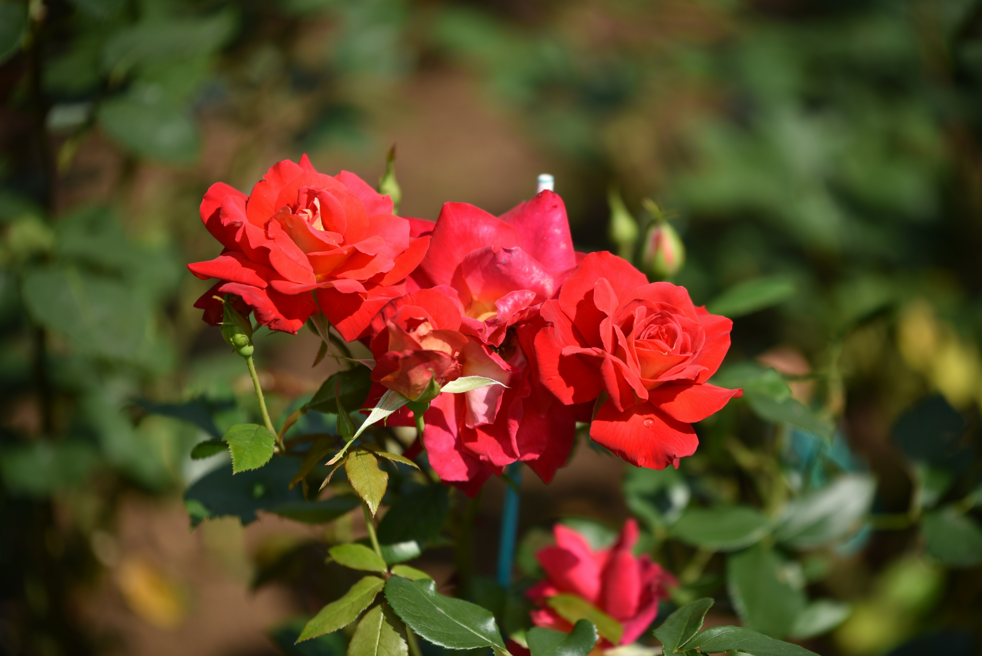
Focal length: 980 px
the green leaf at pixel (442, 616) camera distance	32 cm
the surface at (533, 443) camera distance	31 cm
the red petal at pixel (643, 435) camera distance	31 cm
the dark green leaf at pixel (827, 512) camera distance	46 cm
